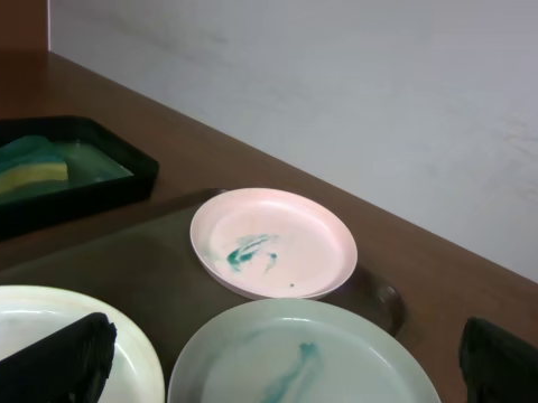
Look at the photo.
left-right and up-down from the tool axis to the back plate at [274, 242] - Left by 1.5 cm; down by 15.2 cm
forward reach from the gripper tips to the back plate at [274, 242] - 29.8 cm
